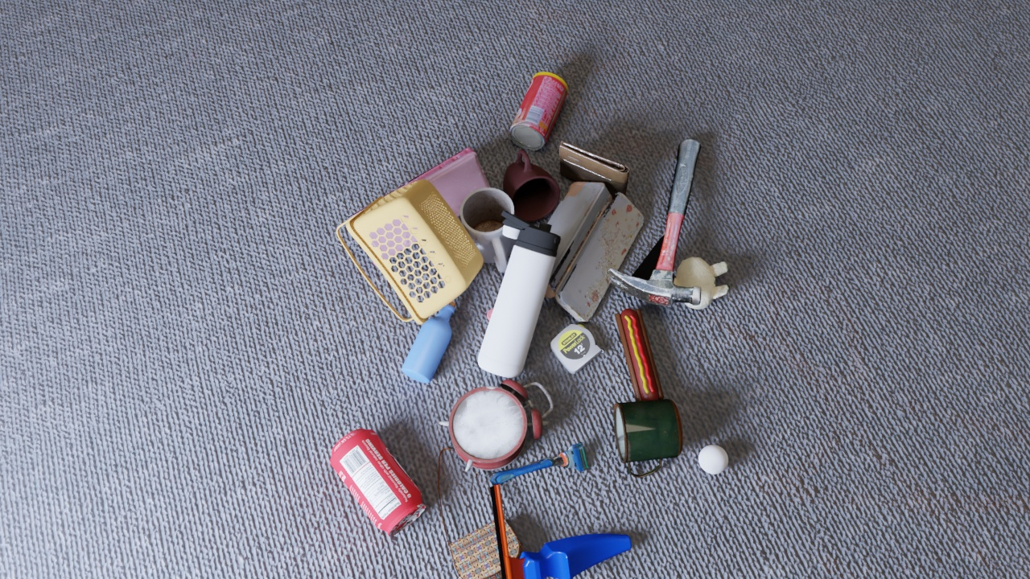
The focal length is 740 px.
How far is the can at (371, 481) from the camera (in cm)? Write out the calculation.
Edge pixels: (343, 436), (409, 523)
Real size across the line of sight ≈ 15.2 cm
Size in the image = √((409 - 343)² + (523 - 436)²) = 109 px
Distance = focal length · real size / size in the image = 740 · 15.2 / 109 = 103.2 cm
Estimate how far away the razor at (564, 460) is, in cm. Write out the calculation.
Edge pixels: (492, 485), (586, 453)
Real size across the line of sight ≈ 14.0 cm
Size in the image = √((586 - 492)² + (485 - 453)²) = 99 px
Distance = focal length · real size / size in the image = 740 · 14.0 / 99 = 104.6 cm
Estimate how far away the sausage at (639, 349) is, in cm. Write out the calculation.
Edge pixels: (627, 309), (650, 399)
Real size across the line of sight ≈ 14.0 cm
Size in the image = √((650 - 627)² + (399 - 309)²) = 93 px
Distance = focal length · real size / size in the image = 740 · 14.0 / 93 = 111.4 cm
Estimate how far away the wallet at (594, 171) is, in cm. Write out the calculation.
Edge pixels: (559, 158), (627, 184)
Real size across the line of sight ≈ 12.0 cm
Size in the image = √((627 - 559)² + (184 - 158)²) = 73 px
Distance = focal length · real size / size in the image = 740 · 12.0 / 73 = 121.6 cm
